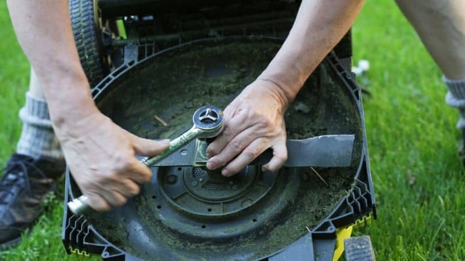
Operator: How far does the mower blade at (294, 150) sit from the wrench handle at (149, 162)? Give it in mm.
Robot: 224mm
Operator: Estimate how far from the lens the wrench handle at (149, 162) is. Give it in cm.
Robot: 122.2cm
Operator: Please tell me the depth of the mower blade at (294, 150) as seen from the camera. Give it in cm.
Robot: 130.6cm
